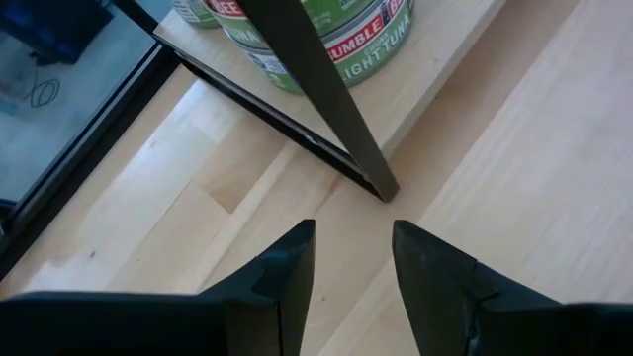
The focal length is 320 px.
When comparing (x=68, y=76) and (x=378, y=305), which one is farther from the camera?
(x=68, y=76)

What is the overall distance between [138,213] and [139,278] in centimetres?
4.7

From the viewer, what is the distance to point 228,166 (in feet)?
0.676

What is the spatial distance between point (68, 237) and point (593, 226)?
0.326m

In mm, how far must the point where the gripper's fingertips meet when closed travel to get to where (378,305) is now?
54

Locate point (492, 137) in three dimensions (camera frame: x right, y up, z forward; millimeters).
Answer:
(82, 21, 151)

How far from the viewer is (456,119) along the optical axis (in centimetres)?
16.0

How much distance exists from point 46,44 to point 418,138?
8.974 feet

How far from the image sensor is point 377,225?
15.8 centimetres

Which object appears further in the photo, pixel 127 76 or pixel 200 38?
pixel 127 76

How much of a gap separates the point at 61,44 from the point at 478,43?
2.751 meters

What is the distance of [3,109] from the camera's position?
231.3cm

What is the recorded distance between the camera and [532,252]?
0.130m

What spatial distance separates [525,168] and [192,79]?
232mm

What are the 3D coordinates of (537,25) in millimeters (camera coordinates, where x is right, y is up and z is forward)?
(111, 80, 161)

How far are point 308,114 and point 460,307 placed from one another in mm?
95

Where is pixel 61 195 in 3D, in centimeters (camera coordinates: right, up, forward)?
(-21.2, -1.0, 26.0)

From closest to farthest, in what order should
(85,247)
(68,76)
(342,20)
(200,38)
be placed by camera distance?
(342,20) < (200,38) < (85,247) < (68,76)

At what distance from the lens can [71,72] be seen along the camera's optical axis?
6.931 feet

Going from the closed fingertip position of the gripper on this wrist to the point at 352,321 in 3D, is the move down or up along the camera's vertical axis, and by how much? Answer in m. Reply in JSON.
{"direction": "down", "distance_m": 0.045}

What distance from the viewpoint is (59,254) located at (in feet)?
0.795

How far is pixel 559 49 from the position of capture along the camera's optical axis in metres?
0.153

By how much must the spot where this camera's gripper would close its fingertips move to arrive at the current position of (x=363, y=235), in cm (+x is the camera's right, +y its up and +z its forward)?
(1.2, -0.7, 4.9)

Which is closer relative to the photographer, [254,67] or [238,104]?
[254,67]

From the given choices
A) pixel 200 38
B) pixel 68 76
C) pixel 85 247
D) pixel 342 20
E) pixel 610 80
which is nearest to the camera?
pixel 342 20

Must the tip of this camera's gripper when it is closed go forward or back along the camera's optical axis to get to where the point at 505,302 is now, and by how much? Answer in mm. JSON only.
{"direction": "back", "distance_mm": 52}

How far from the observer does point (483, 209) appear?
14.2cm
